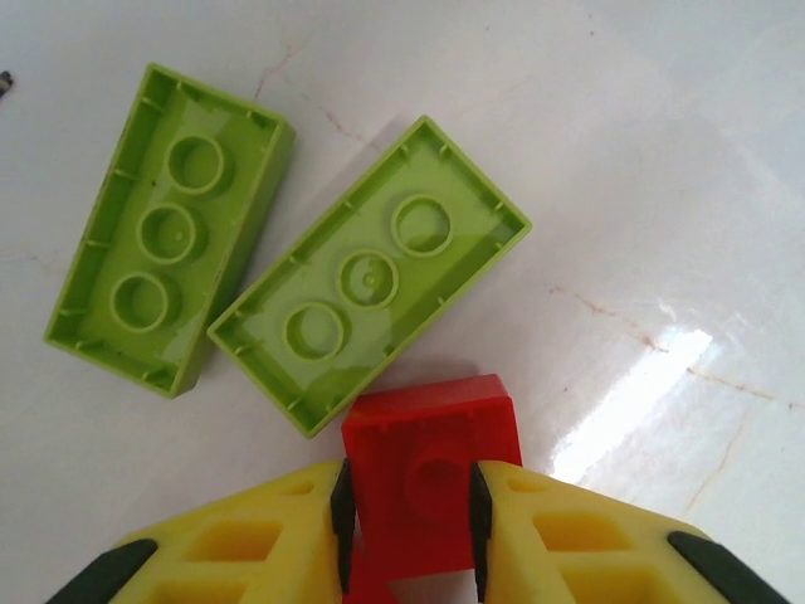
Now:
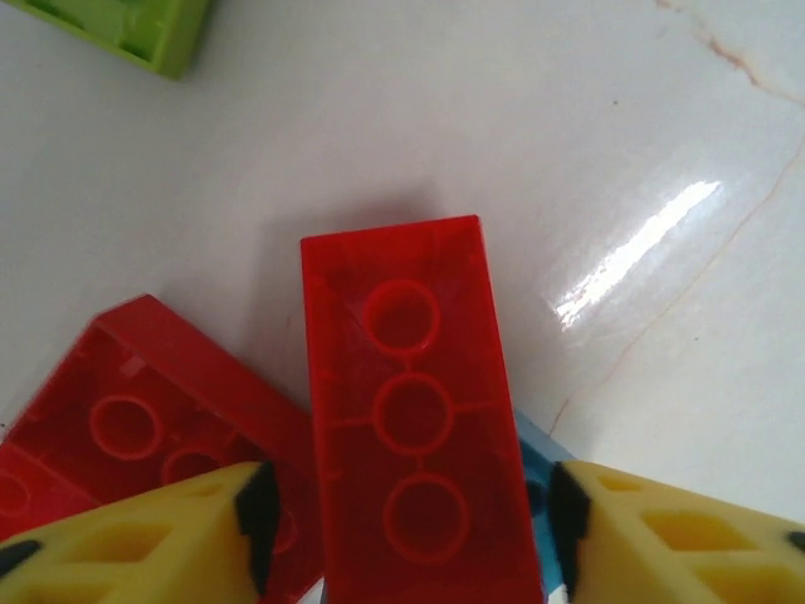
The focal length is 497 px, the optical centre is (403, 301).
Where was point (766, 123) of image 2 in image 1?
[701, 406]
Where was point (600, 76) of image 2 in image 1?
[543, 371]
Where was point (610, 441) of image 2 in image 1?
out of view
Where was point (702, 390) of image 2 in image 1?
out of view
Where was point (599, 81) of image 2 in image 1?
[543, 375]
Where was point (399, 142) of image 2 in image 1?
hidden
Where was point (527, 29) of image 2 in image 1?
[476, 336]
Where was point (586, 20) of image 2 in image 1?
[527, 327]
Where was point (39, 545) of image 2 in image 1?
on the gripper
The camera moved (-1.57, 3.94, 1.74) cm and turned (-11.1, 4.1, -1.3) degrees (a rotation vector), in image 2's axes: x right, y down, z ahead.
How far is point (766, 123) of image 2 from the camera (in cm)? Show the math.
Same point in image 1: (701, 406)
Lens distortion: small
Corrected for the turn = (701, 406) rotated by (11.1, -4.1, 1.3) degrees = (647, 312)
Shift in y = 312 − 123 = 189 px
Pixels from centre = 312 − 301 = 11 px
Depth = (focal length × move down − pixels from centre × move ahead) ÷ shift = (497 × 3.94 − 11 × 1.74) ÷ 189 = (1958.18 − 19.14) ÷ 189 = 1939.04 ÷ 189 = 10.3 cm
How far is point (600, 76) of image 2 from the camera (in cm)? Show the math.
Same point in image 1: (543, 371)
Lens distortion: small
Corrected for the turn = (543, 371) rotated by (11.1, -4.1, 1.3) degrees = (504, 277)
Shift in y = 277 − 76 = 201 px
Pixels from centre = 277 − 301 = -24 px
Depth = (focal length × move down − pixels from centre × move ahead) ÷ shift = (497 × 3.94 − (-24) × 1.74) ÷ 201 = (1958.18 − (-41.76)) ÷ 201 = 1999.94 ÷ 201 = 9.9 cm
